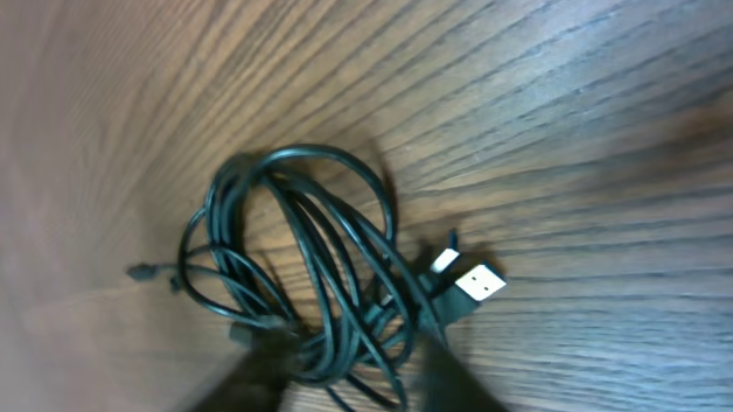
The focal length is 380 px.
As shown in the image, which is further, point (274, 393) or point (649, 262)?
point (649, 262)

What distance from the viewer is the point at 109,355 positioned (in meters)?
0.434

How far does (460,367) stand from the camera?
7.0cm

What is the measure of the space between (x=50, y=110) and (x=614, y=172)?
1.436 feet

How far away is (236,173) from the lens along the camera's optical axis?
18.6 centimetres

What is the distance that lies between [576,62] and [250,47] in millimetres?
137

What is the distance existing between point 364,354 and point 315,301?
1.75 inches

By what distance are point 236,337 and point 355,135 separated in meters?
0.138

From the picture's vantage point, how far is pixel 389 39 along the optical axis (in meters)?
0.135

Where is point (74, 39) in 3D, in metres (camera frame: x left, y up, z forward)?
(0.218, 0.125, 0.276)

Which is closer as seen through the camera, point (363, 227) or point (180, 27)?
point (363, 227)

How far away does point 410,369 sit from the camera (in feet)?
0.562

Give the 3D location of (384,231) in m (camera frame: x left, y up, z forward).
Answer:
(-0.007, -0.010, 0.154)

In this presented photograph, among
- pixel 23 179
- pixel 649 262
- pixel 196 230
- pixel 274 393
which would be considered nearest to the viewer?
pixel 274 393

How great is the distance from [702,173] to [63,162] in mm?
459

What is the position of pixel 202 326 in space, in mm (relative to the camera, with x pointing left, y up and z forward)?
(121, -89, 277)

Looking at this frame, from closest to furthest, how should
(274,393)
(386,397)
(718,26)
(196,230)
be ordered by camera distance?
1. (274,393)
2. (718,26)
3. (386,397)
4. (196,230)

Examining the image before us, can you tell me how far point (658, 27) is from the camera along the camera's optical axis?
94 mm

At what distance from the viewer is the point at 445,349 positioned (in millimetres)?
77

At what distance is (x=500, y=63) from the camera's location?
0.384 ft

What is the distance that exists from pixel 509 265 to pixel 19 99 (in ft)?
1.629

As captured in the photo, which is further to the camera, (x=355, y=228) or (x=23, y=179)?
(x=23, y=179)

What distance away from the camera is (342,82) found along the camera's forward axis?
15.2 cm
